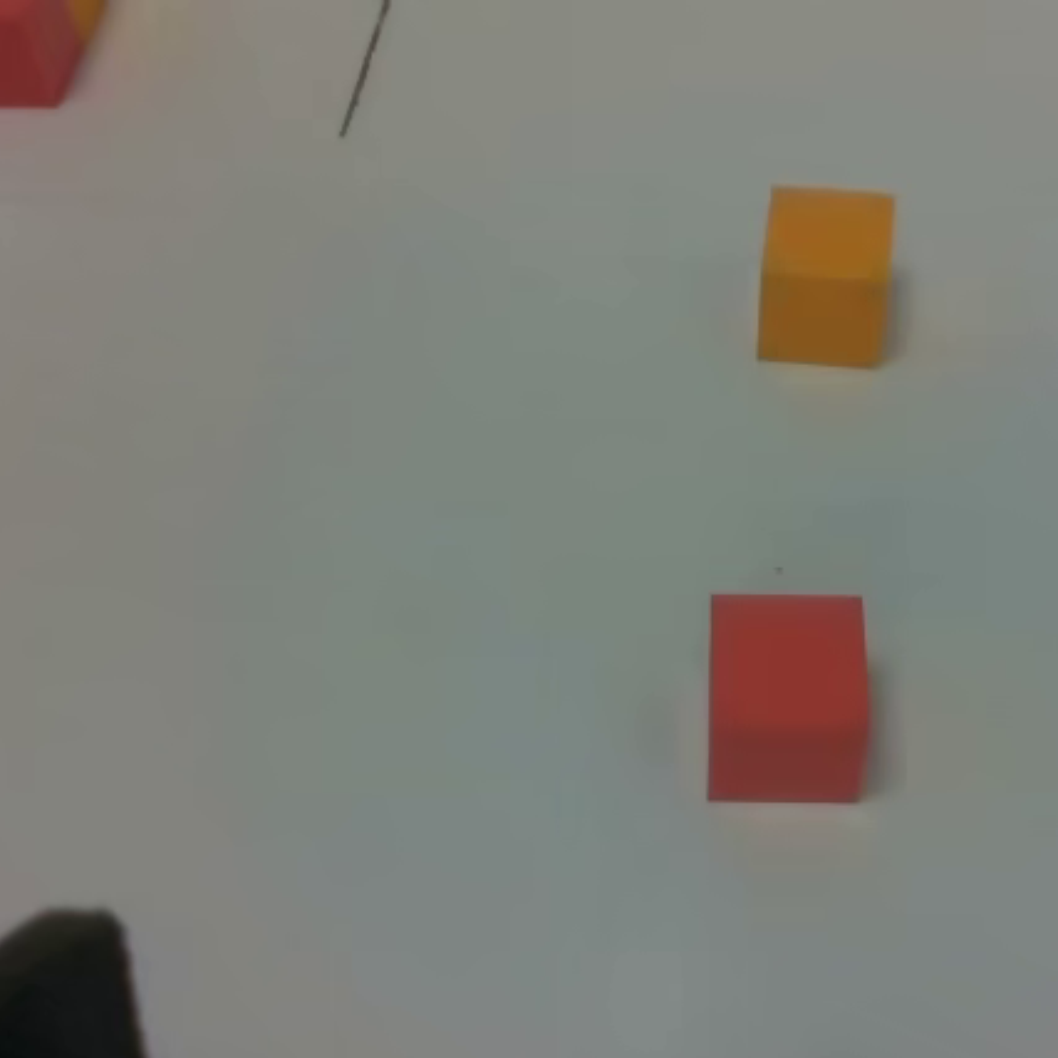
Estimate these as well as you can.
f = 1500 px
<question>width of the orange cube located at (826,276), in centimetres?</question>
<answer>Looks like 4.0 cm.</answer>
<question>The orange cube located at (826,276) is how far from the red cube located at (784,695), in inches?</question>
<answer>I'd say 6.4 in.</answer>
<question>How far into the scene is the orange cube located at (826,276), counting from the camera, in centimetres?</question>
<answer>It's about 47.5 cm away.</answer>
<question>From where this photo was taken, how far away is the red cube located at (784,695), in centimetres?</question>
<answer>That's 37.2 cm.</answer>
